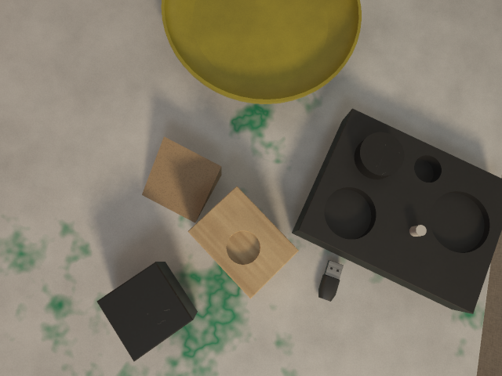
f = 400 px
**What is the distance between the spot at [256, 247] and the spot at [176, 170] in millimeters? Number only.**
91

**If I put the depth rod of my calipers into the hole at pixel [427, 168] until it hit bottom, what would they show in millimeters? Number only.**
13

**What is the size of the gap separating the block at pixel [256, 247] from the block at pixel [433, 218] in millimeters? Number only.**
14

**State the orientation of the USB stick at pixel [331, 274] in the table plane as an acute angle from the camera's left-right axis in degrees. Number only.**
71

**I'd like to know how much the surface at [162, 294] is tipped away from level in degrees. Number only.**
0

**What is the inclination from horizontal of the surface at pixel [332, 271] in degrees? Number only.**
1

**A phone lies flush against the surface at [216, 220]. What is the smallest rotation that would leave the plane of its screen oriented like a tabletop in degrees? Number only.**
0

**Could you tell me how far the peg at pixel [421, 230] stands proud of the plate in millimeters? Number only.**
11

